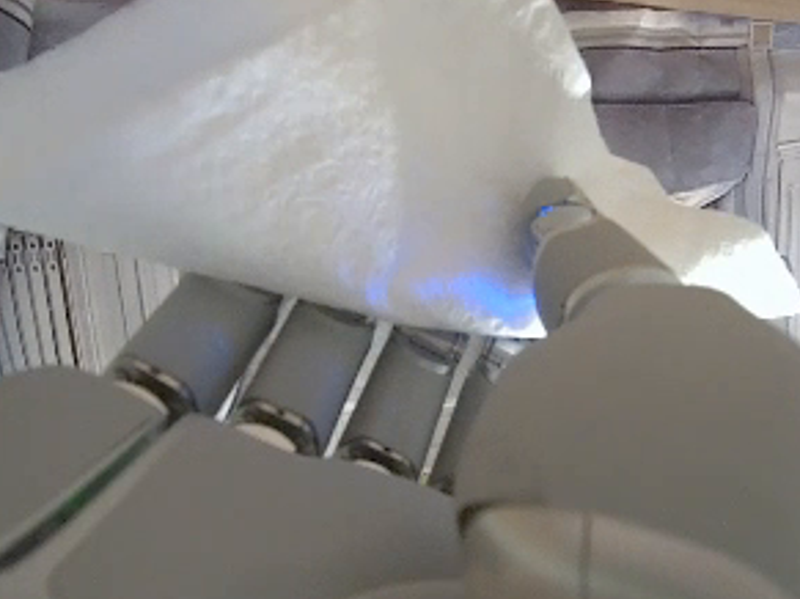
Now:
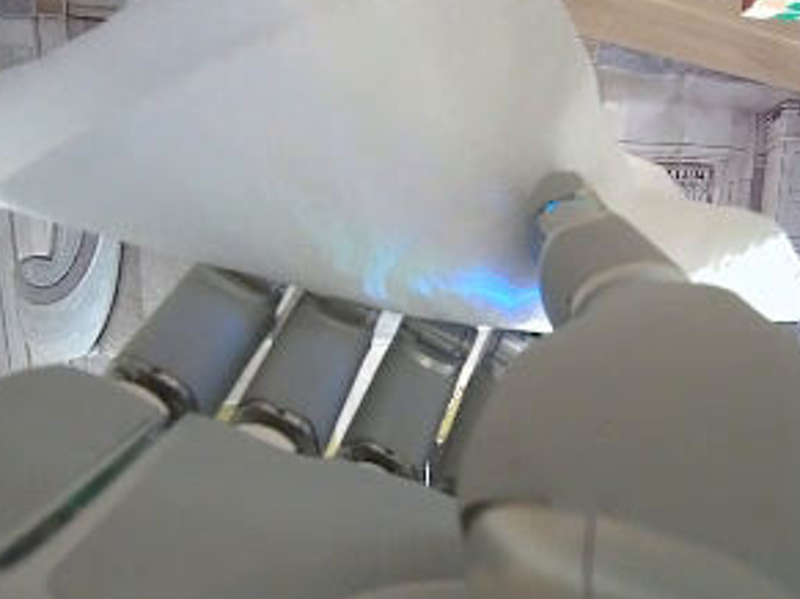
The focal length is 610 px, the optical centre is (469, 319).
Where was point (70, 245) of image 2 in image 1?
hidden
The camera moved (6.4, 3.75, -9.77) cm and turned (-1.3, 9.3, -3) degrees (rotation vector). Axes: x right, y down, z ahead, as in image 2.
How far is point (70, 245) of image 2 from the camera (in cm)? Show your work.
Same point in image 1: hidden, so can't triangulate
Depth ≈ 63.7 cm
